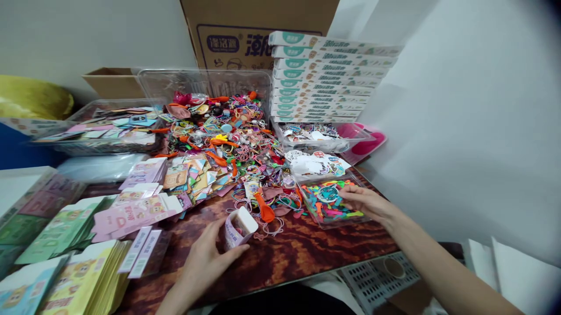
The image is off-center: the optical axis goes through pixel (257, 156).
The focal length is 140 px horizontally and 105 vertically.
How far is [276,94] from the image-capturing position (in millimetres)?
481

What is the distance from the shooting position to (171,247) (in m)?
0.33

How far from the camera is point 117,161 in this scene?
50.7 cm

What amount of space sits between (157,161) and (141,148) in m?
0.16

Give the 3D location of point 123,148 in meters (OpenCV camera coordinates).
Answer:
(-0.517, -0.041, 0.534)

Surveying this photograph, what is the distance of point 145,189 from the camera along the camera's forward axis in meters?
0.38

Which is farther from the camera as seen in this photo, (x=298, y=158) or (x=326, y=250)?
(x=298, y=158)

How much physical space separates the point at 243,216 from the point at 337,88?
23.06 inches

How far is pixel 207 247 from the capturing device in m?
0.24

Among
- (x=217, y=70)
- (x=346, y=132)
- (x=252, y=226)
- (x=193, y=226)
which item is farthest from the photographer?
(x=346, y=132)

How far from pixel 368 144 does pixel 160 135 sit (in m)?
1.05

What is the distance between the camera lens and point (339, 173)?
0.47 m

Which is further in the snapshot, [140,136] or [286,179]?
[140,136]

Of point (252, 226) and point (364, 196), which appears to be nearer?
point (252, 226)

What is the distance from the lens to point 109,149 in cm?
51.1

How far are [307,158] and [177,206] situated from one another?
1.458 ft

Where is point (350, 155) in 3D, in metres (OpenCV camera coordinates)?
(0.608, -0.006, 0.897)

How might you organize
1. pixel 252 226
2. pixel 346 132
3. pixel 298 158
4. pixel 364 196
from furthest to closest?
pixel 346 132 > pixel 298 158 > pixel 364 196 > pixel 252 226

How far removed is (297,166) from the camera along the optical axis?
46.4cm

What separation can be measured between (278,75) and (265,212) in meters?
0.55

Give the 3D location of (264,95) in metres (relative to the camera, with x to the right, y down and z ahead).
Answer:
(0.031, -0.332, 0.565)

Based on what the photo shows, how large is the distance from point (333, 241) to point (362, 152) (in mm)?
692

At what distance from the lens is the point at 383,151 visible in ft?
2.63
